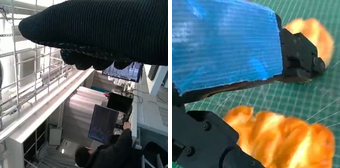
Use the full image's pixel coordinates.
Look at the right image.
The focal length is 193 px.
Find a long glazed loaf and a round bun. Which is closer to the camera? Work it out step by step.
Long glazed loaf: pixel (287, 148), depth ≈ 16.1 cm
Round bun: pixel (316, 34), depth ≈ 21.0 cm
Compare the depths: 16.1 < 21.0
Closer to the camera: long glazed loaf
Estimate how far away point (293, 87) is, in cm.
24.4
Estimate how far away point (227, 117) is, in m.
0.182
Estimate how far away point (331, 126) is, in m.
0.212
